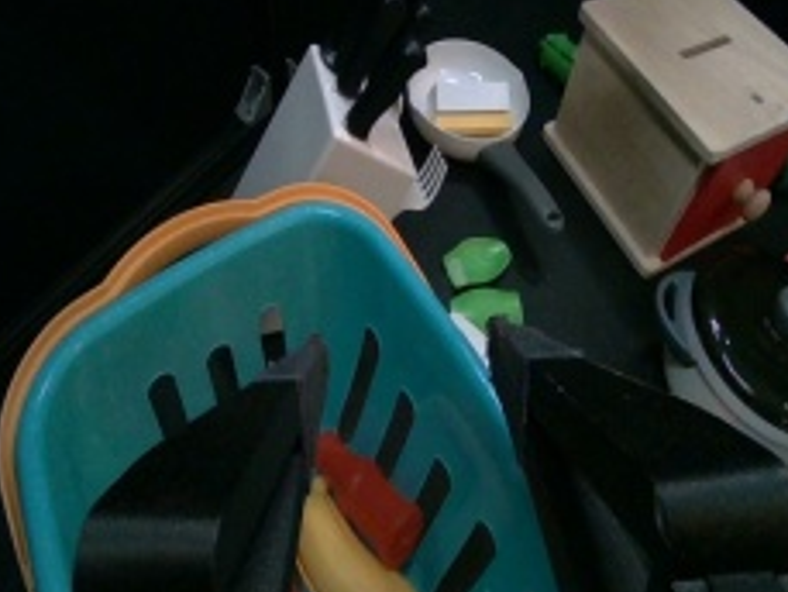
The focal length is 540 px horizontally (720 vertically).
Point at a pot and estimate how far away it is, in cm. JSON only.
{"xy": [744, 332], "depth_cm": 33.4}
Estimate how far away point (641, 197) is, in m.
0.42
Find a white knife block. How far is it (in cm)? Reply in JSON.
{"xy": [307, 139], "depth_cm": 31.3}
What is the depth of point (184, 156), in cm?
43.1
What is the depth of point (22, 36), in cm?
29.7
